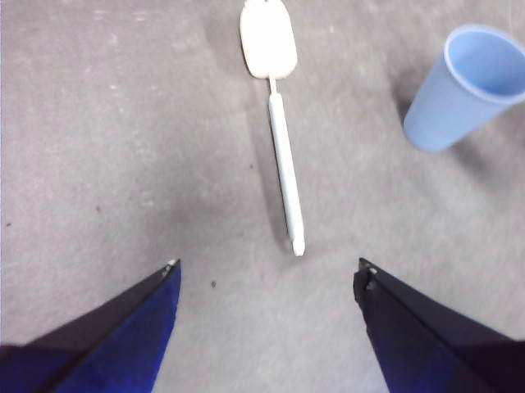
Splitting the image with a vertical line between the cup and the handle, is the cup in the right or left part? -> right
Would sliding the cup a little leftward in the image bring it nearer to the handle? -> yes
